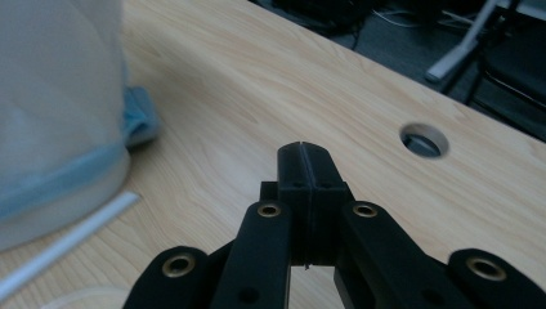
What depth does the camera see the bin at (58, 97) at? In this image, the depth of the bin at (58, 97) is roughly 0.148 m.
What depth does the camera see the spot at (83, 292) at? In this image, the depth of the spot at (83, 292) is roughly 0.190 m.
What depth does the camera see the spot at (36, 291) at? In this image, the depth of the spot at (36, 291) is roughly 0.190 m.
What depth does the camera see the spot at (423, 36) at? In this image, the depth of the spot at (423, 36) is roughly 1.580 m.
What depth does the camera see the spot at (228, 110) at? In this image, the depth of the spot at (228, 110) is roughly 0.307 m.
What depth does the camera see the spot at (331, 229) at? In this image, the depth of the spot at (331, 229) is roughly 0.080 m.
